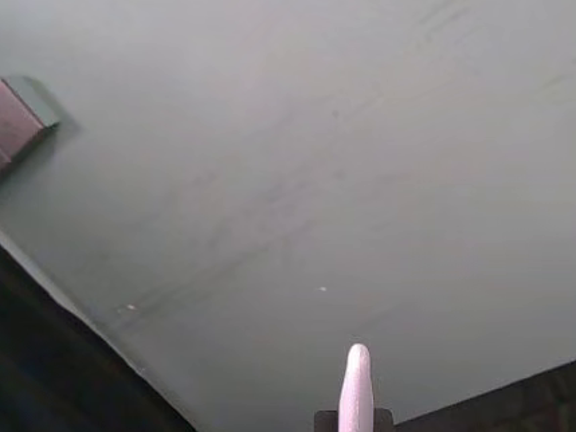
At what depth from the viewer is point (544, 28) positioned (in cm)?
60.2

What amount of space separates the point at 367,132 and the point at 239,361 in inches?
18.76

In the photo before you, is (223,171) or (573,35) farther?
(223,171)

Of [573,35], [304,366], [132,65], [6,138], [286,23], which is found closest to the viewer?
[573,35]

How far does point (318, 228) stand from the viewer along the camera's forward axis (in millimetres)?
785

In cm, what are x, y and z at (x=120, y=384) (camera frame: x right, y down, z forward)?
(-30.0, 30.3, 95.5)

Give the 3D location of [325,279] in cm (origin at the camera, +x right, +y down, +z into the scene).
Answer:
(5.9, 9.9, 81.9)

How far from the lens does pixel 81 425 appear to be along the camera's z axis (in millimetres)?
948

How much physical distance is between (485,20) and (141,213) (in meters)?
0.569

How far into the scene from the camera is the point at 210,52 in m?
0.713

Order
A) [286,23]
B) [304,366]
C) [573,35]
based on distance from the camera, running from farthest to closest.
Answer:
[304,366], [286,23], [573,35]

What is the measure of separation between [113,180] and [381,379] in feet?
1.778

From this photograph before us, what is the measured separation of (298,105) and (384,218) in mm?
199

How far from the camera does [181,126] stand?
770 mm

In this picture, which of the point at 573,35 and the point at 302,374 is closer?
the point at 573,35

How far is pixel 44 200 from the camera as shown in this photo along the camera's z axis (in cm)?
88.8

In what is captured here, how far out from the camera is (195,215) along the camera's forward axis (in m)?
0.829

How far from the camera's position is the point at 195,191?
2.657 ft

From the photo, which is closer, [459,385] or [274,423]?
[459,385]

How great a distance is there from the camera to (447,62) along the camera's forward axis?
2.114ft

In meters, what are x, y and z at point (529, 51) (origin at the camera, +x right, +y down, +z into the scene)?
(0.288, -0.196, 0.616)

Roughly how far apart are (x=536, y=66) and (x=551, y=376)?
377mm

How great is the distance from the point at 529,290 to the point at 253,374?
490mm
